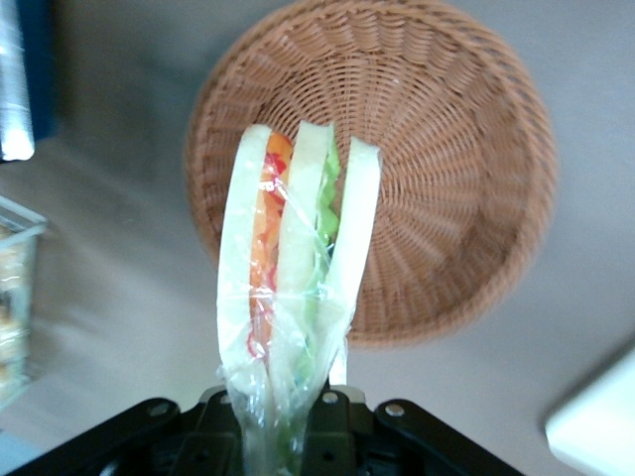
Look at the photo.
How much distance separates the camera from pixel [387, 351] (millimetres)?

433 mm from the camera.

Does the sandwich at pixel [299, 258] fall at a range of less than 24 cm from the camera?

yes

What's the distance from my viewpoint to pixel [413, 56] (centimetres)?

About 29.1 cm.

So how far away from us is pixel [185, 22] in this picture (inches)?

It's roughly 13.1 in from the lens.

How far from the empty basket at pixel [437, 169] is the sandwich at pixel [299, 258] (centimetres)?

Estimated: 23.7 cm.

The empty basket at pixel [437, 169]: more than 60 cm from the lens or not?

no

